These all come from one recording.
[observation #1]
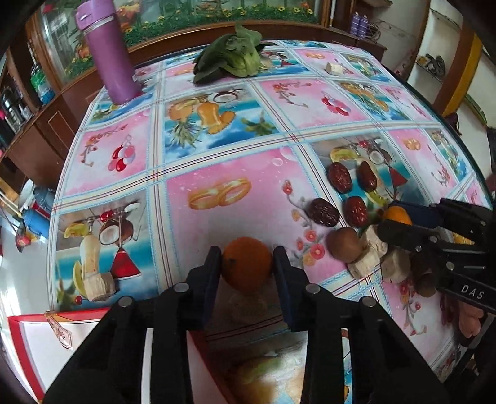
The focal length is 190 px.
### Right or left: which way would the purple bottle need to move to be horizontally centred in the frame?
Right

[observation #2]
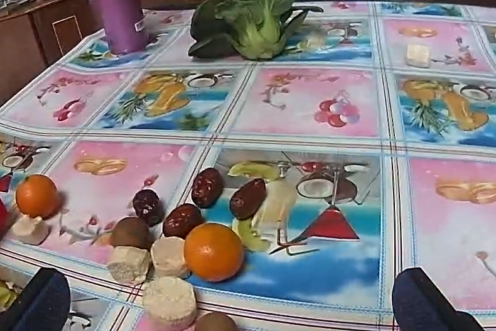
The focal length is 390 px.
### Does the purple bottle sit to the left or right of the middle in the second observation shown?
Left

